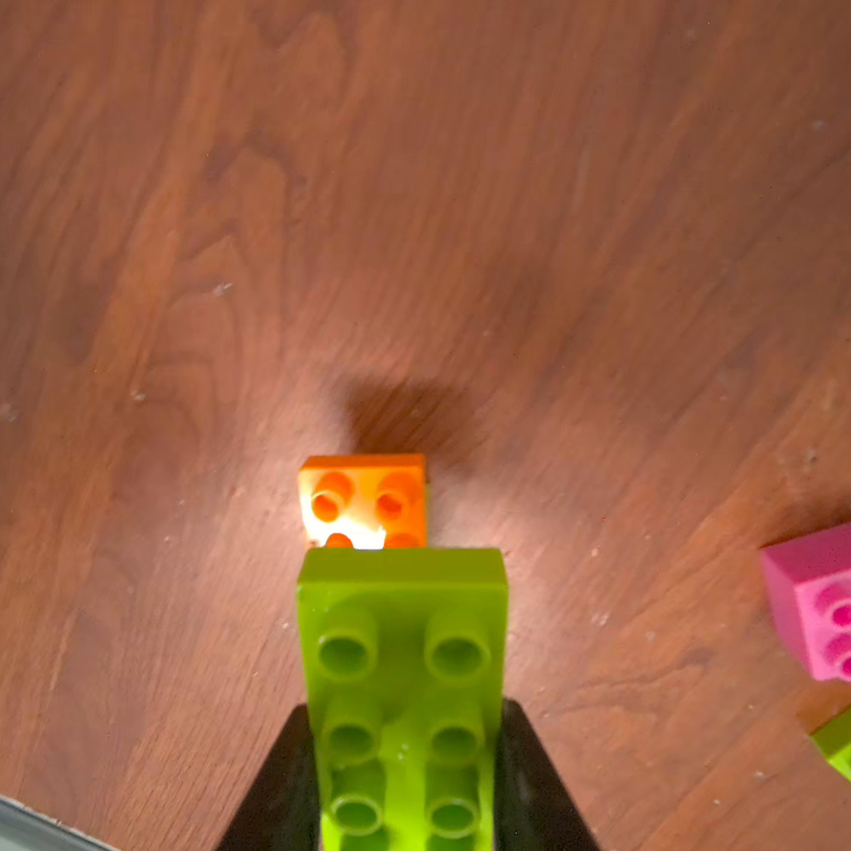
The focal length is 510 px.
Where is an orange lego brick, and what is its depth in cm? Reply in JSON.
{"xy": [364, 496], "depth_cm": 13.0}
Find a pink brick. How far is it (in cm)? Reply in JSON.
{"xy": [848, 578], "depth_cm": 13.5}
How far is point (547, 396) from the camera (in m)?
0.15
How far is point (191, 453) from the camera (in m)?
0.16
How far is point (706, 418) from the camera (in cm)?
14.5
